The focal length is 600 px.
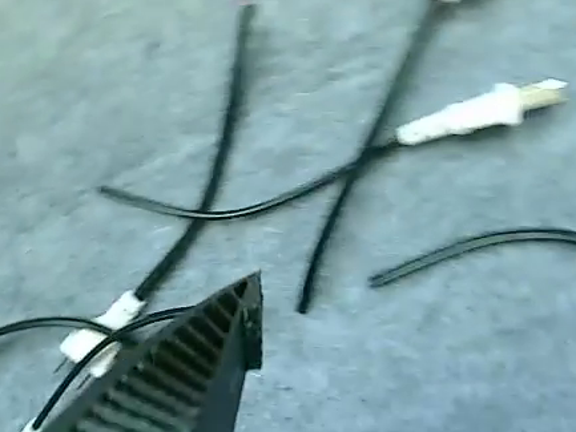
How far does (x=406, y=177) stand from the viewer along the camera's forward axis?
0.229m

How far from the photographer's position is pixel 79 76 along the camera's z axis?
23.4 centimetres

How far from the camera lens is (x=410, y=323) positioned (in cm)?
24.9

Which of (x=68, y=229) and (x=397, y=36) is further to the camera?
(x=68, y=229)

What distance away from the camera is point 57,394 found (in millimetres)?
273

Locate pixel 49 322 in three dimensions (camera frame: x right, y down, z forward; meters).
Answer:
(-0.104, 0.046, 0.264)

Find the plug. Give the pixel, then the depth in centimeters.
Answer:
(478, 112), 20.0 centimeters

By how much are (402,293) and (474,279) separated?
0.029 metres

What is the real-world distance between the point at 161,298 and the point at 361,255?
3.49 inches

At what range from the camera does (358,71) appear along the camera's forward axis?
0.218 m

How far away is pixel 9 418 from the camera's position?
29.4cm

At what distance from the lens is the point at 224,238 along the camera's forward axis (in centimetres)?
24.8

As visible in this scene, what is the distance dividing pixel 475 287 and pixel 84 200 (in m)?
0.164

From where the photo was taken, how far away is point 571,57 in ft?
0.680

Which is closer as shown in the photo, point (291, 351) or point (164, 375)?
point (164, 375)

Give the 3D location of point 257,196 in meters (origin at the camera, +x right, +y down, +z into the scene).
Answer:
(-0.012, -0.008, 0.240)

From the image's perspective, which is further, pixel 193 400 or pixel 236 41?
pixel 236 41
